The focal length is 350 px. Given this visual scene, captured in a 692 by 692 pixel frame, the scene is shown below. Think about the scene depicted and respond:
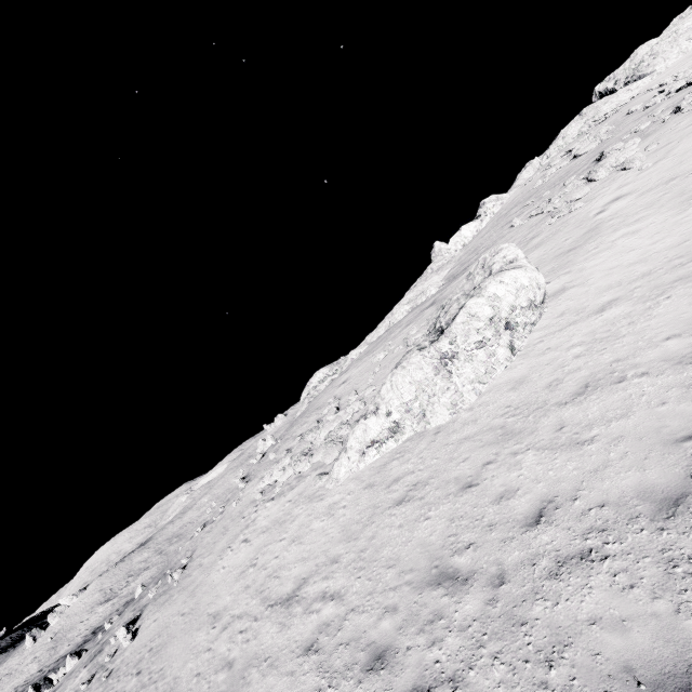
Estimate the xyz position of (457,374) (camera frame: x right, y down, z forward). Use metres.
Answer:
(4.09, 1.05, 12.66)

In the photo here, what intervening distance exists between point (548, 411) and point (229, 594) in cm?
1242

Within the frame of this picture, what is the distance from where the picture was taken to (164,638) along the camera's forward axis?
42.6ft

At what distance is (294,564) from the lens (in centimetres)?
1121

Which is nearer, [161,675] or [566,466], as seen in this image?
[566,466]

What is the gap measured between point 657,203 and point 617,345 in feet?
33.2

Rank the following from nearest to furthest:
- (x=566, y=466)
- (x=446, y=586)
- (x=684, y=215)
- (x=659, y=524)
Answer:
(x=659, y=524), (x=446, y=586), (x=566, y=466), (x=684, y=215)

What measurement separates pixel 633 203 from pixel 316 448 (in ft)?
64.1

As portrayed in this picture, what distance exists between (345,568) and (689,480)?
7795mm

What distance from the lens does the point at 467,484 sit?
9023 mm

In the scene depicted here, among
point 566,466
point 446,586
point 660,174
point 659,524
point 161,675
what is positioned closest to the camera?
point 659,524

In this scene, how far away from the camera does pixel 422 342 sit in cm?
1521

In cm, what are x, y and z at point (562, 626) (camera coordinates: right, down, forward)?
(317, 411, 507)

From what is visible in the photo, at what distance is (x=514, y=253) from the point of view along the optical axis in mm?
17484

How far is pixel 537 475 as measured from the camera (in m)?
7.83

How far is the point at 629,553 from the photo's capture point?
17.4 ft

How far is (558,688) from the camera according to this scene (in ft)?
14.8

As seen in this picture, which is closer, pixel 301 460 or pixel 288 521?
pixel 288 521

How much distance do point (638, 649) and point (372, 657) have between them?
451 centimetres

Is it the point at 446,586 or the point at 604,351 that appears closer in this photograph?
the point at 446,586

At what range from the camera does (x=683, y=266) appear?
10.9 metres

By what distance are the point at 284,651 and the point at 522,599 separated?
19.8 feet

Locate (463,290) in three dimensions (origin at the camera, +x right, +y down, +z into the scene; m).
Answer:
(6.56, -3.12, 19.36)
